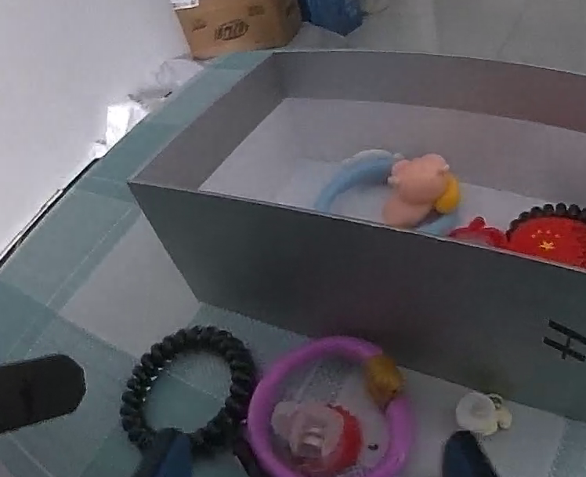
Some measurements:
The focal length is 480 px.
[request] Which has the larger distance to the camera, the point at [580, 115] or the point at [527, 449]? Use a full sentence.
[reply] Seen from the camera, of the point at [580, 115] and the point at [527, 449] the further one is the point at [580, 115].
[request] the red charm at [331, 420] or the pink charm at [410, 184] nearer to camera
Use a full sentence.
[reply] Between the red charm at [331, 420] and the pink charm at [410, 184], the one more in the foreground is the red charm.
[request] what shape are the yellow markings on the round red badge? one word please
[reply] stars
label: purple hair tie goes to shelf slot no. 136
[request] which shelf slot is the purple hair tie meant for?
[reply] slot no. 136
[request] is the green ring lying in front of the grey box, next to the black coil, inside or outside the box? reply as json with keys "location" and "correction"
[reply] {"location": "outside", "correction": "the ring next to the black coil is purple, not green"}
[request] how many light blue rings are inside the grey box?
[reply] there's one light blue ring in the box.
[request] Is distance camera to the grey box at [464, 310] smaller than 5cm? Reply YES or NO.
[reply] NO
